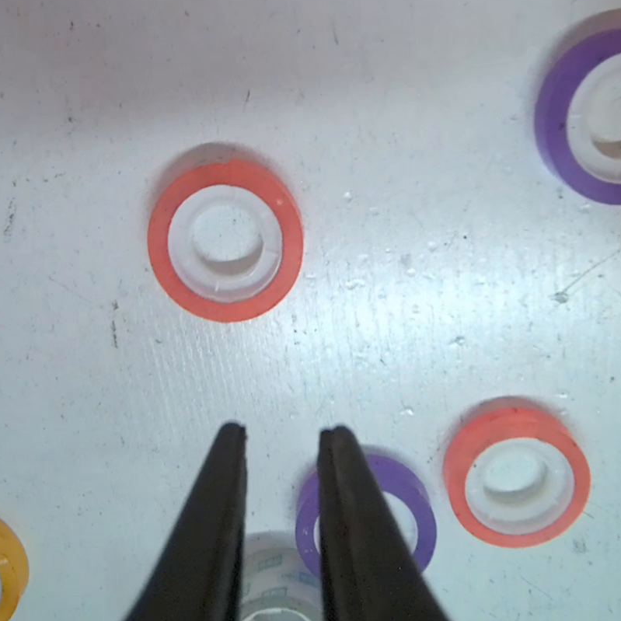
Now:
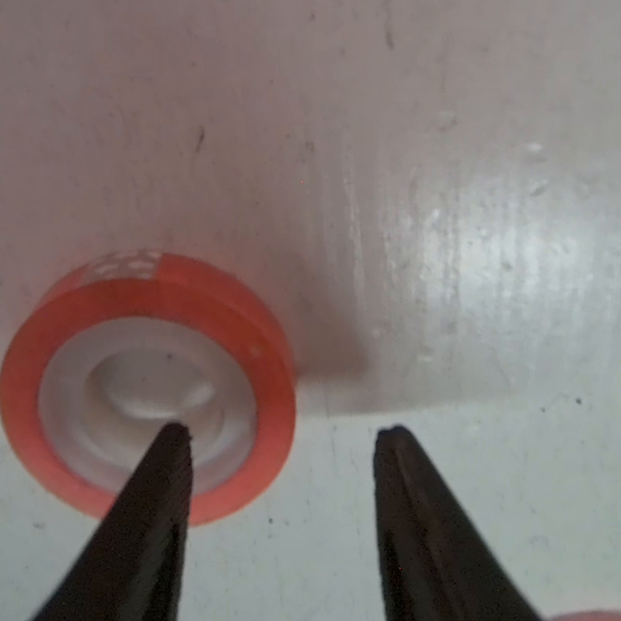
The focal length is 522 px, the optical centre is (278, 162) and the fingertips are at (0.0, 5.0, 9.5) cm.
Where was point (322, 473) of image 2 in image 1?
[322, 295]
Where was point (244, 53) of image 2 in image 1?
[267, 50]
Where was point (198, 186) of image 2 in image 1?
[248, 118]
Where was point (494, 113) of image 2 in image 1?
[391, 72]
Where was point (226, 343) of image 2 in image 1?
[265, 199]
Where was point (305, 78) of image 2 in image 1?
[297, 60]
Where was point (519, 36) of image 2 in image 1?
[397, 33]
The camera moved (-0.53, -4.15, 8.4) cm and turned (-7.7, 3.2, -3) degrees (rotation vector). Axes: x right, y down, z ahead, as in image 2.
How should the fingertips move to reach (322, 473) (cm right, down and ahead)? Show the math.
Same point in image 1: (322, 295)
Lens distortion: small
With the camera's turn undone = (322, 295) rotated by (7.7, -3.2, 3) degrees = (287, 223)
Disparity in y = 223 - 473 = -250 px
Pixels from centre = 223 - 162 = 61 px
Depth = (focal length · move down - pixels from centre · move ahead) / disparity = (522 · (-4.15) - 61 · 8.4) / (-250) = (-2166.3 - 512.4) / (-250) = -2678.7 / (-250) = 10.7 cm
Right of the camera ≈ 0.9 cm
Down from the camera ≈ 6.0 cm
From the fingertips = (right, down, depth) - fingertips = (0.9, 6.0, 10.7) - (0.0, 5.0, 9.5) = (0.9, 1.0, 1.2) cm
Between the fingers? maybe
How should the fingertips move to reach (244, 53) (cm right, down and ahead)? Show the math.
Same point in image 1: (267, 50)
Lens distortion: small, but non-square pixels can throw off triangulation
Depth ≈ 8.2 cm
Right of the camera = (x - centre x) · depth / focal length = (244 - 278) · 8.2 / 522 = -0.5 cm
Down from the camera = (y - centre y) · depth / focal length = (53 - 162) · 8.2 / 522 = -1.7 cm
From the fingertips = (right, down, depth) - fingertips = (-0.5, -1.7, 8.2) - (0.0, 5.0, 9.5) = (-0.5, -6.7, -1.3) cm
Between the fingers? no
